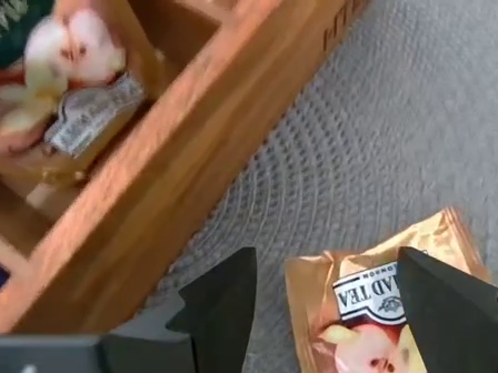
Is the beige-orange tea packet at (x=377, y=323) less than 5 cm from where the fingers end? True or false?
true
